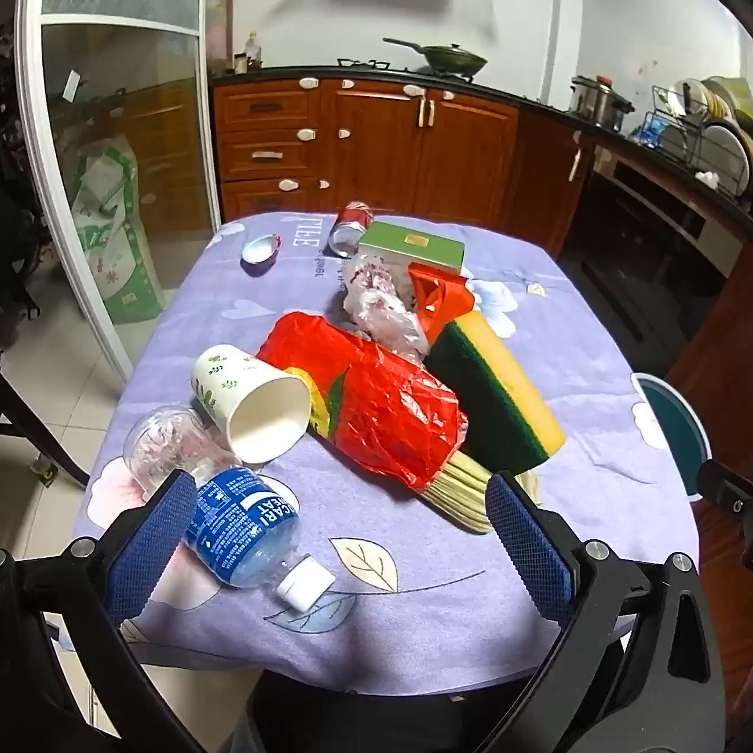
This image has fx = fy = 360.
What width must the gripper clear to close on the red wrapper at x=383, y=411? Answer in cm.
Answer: 8.6 cm or so.
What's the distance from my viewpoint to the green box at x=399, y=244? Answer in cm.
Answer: The camera is 32.6 cm from the green box at x=399, y=244.
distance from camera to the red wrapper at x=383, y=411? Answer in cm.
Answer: I'd estimate 25.1 cm.
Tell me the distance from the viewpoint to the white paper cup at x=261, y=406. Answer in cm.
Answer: 28.6 cm or so.
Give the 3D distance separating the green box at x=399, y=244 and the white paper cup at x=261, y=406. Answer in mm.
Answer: ~199 mm
